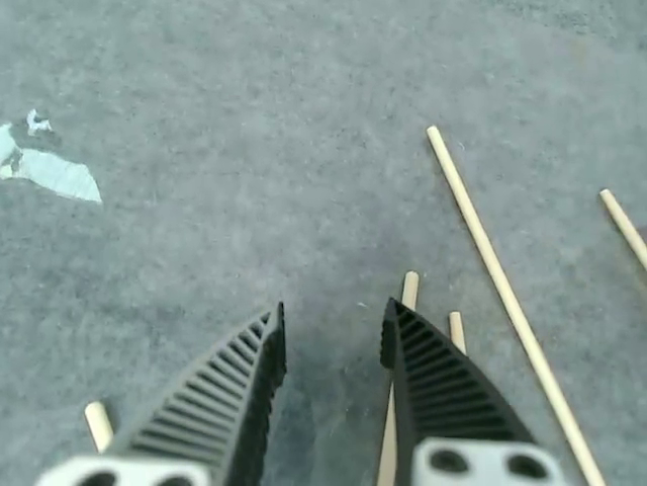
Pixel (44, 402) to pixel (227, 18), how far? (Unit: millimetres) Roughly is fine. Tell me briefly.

About 197 mm.

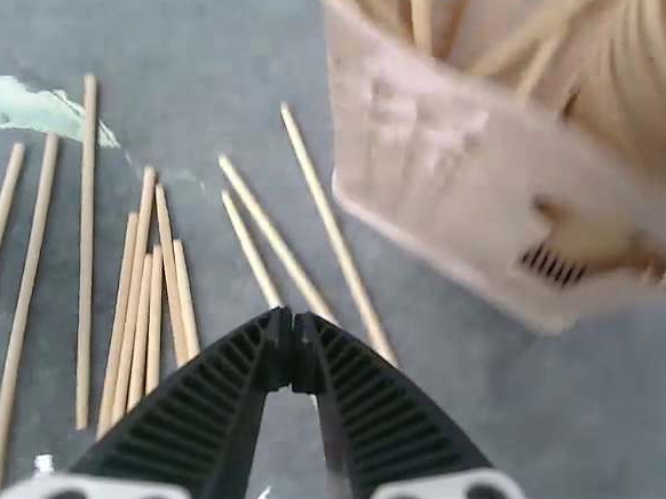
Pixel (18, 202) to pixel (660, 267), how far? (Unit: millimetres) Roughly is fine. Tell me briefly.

About 296 mm.

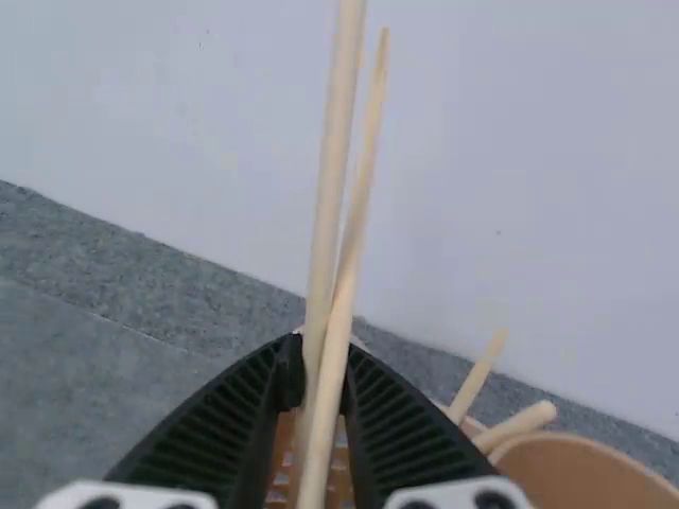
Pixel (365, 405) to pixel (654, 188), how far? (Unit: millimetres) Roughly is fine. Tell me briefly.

About 349 mm.

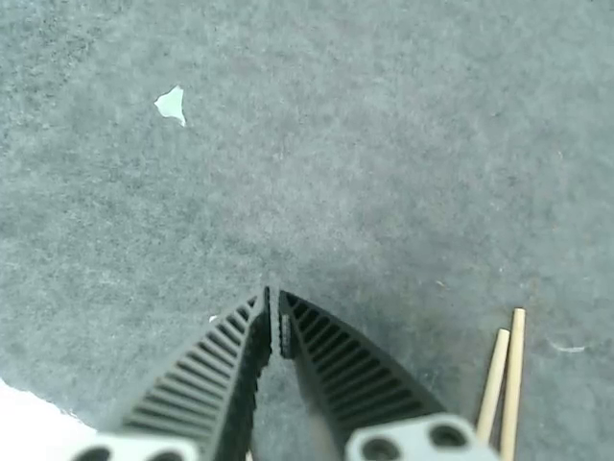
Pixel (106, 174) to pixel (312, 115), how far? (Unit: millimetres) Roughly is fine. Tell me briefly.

About 100 mm.

